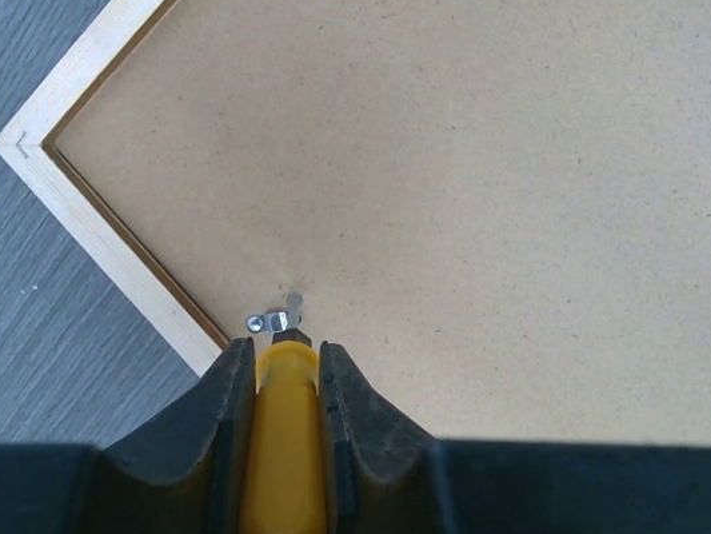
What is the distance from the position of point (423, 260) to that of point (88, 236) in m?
0.127

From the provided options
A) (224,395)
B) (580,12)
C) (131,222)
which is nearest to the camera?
(224,395)

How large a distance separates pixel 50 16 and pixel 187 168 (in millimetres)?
84

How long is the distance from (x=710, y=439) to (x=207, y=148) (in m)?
0.211

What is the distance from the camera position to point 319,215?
0.705ft

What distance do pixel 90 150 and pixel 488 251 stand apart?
0.510ft

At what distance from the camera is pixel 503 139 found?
20.6 centimetres

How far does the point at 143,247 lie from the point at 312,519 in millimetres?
160

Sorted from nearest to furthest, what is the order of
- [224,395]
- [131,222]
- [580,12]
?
[224,395] < [580,12] < [131,222]

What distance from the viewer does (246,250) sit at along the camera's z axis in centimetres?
21.9

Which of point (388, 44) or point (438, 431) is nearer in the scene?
point (388, 44)

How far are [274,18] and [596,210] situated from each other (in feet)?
0.428

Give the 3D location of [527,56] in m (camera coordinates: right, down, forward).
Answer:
(0.056, -0.070, 0.201)

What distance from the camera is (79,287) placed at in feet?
0.775

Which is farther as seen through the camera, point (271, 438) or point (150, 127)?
point (150, 127)

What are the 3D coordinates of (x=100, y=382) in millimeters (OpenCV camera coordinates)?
(-113, 51, 243)

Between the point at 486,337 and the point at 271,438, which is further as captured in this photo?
the point at 486,337

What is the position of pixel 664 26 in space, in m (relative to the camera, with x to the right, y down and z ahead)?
(0.098, -0.076, 0.196)

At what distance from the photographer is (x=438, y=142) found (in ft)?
0.680

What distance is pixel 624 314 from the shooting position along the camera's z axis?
0.213 meters

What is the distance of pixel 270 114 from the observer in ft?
0.688

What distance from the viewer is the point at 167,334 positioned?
0.713ft

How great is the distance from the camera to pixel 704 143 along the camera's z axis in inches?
7.93
